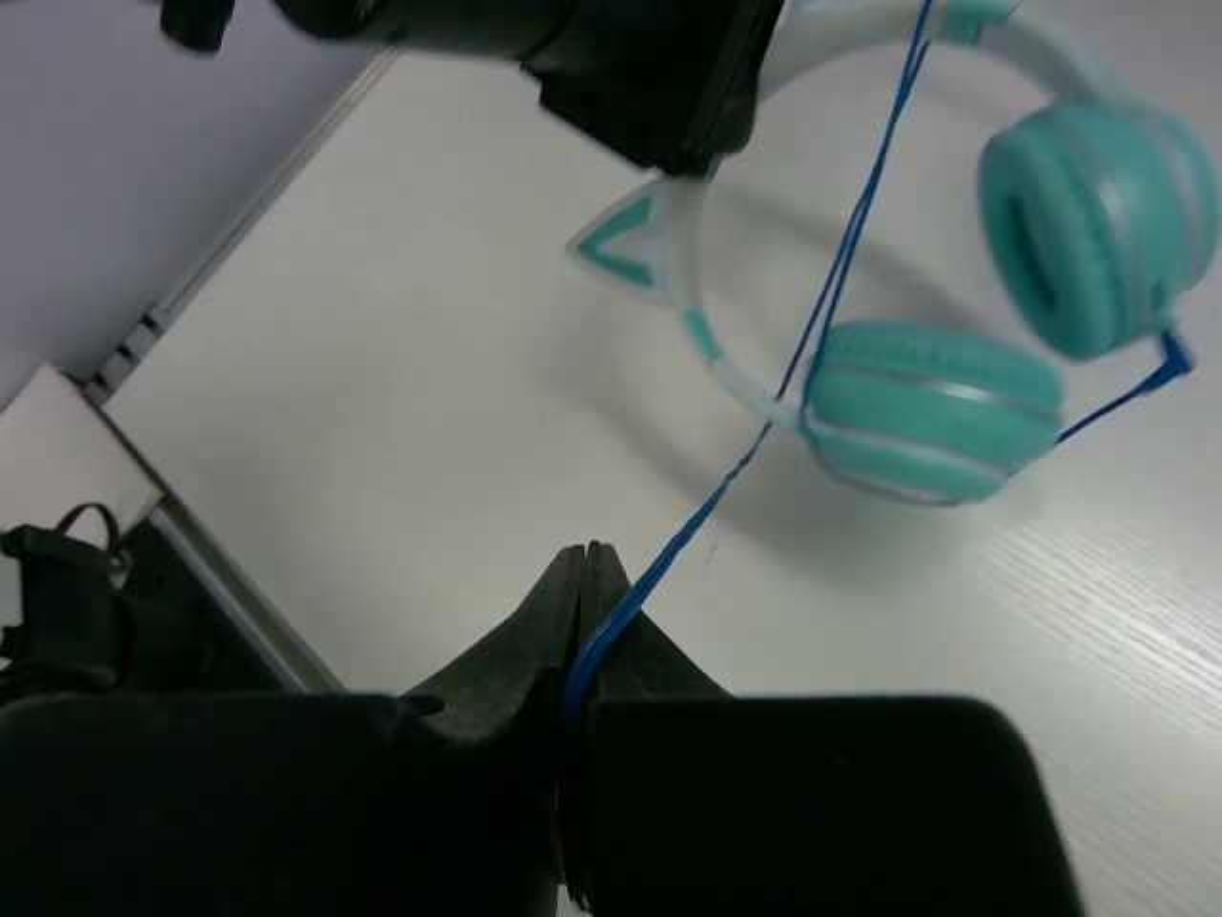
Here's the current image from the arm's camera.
**Which should a helper touch first if told to work through the objects from left to right in this photo, the padded teal ear cup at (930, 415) or the teal cat ear?
[A] the teal cat ear [B] the padded teal ear cup**
A

**If this shot were printed on clear film and looked at from the back, would the padded teal ear cup appear on the right or left of the teal cat ear?
[A] left [B] right**
A

